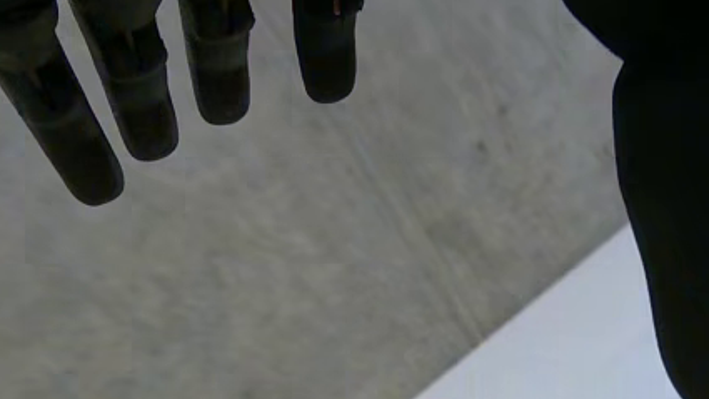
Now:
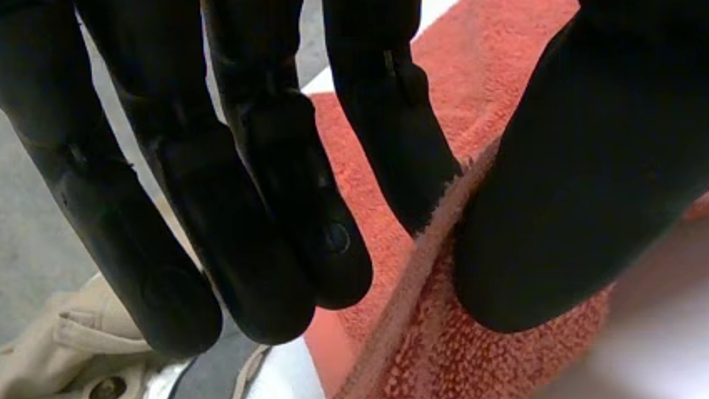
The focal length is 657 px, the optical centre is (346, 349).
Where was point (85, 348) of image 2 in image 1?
out of view
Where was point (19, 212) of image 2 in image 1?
out of view
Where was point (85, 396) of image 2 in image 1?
out of view
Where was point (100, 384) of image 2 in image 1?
out of view
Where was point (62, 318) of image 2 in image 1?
out of view
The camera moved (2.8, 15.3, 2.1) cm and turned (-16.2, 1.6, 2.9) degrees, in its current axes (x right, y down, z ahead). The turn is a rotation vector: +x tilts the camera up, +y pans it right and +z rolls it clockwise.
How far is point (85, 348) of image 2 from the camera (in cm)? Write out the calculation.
Match in image 1: out of view, so can't triangulate
Depth: about 29.3 cm
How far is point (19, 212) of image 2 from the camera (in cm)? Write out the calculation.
Match in image 1: out of view, so can't triangulate
Depth: about 54.7 cm
